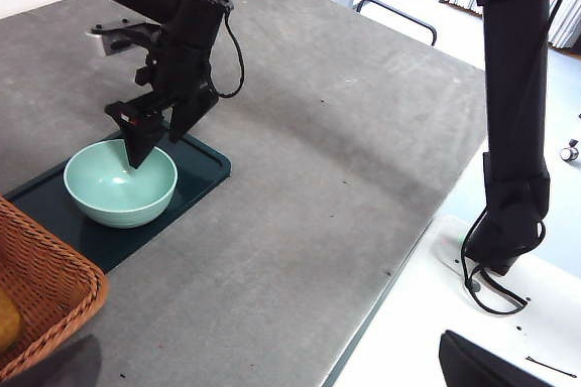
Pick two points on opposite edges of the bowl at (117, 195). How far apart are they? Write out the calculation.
Real size ≈ 11.9 cm
Opposite edges: (65, 171), (172, 196)
Apparent size = sqrt((172 - 65)^2 + (196 - 171)^2) = 110 px
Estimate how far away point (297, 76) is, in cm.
81.6
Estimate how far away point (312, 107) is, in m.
0.762
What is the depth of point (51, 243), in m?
0.433
